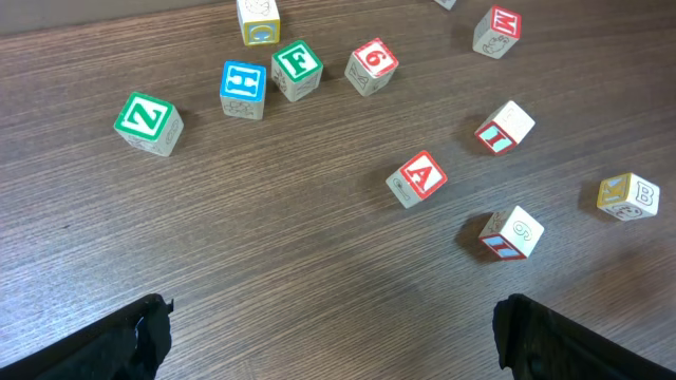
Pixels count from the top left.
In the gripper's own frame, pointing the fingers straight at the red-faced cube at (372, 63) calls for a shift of 2.6 cm right and 4.3 cm up.
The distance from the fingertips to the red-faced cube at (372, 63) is 22.4 cm.
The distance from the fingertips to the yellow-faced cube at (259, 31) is 25.1 cm.
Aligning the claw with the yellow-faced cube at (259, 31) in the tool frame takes 6.4 cm left and 6.7 cm up.
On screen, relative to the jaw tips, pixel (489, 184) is higher.
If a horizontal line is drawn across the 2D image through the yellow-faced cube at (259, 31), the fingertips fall below it.
